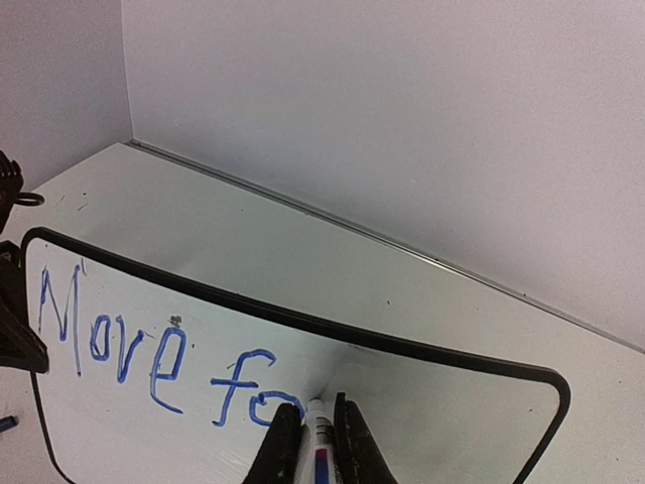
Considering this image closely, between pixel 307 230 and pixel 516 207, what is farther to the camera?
pixel 307 230

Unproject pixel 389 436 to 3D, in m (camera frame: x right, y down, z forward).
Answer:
(0.035, 0.090, 0.143)

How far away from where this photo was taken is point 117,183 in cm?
54.5

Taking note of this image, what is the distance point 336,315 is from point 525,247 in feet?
0.917

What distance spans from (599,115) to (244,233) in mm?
477

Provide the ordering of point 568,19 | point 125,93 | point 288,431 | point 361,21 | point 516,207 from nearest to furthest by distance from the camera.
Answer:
point 288,431 → point 568,19 → point 361,21 → point 516,207 → point 125,93

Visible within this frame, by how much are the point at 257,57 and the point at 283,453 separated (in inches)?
20.37

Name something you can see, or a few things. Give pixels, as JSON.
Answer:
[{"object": "marker", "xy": [318, 429]}]

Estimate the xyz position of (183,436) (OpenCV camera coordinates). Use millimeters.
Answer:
(-71, 104, 159)

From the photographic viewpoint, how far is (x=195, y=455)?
0.159m

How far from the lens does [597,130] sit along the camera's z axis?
288 mm

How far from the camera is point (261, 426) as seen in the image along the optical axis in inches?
5.91

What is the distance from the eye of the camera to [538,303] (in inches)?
17.56

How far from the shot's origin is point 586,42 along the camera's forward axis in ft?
0.795

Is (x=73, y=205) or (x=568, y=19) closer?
(x=568, y=19)

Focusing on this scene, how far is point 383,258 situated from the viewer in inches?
18.53

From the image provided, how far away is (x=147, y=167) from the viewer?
0.591m

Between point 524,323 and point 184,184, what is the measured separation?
568mm
